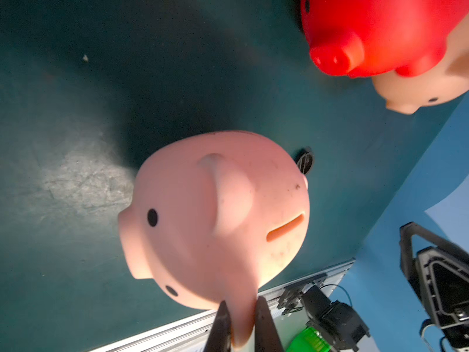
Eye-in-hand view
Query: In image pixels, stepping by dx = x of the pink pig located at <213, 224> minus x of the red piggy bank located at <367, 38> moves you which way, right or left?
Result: left
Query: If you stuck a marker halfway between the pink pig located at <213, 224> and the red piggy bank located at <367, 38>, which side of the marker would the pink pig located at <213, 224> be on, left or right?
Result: left
